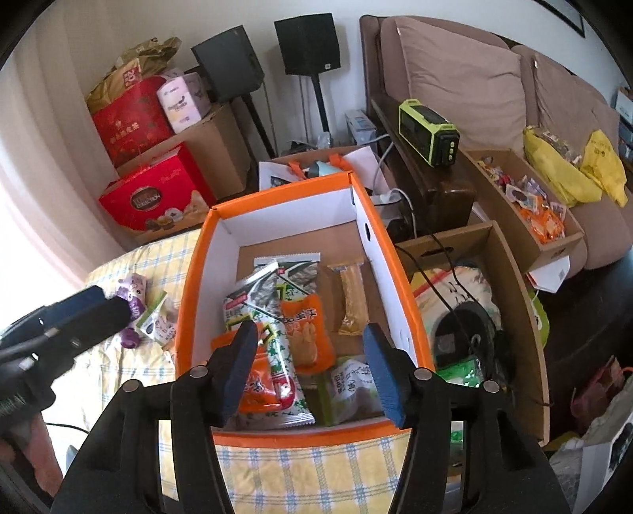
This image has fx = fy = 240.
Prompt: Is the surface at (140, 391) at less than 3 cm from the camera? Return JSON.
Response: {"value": false}

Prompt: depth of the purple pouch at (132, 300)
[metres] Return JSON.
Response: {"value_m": 0.286}

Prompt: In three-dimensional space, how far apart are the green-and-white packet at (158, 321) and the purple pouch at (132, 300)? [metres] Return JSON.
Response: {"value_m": 0.084}

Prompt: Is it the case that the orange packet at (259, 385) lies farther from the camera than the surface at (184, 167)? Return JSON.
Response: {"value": false}

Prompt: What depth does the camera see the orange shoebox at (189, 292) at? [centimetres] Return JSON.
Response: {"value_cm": 20.9}

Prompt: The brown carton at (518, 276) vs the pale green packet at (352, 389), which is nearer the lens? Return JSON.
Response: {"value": "pale green packet"}

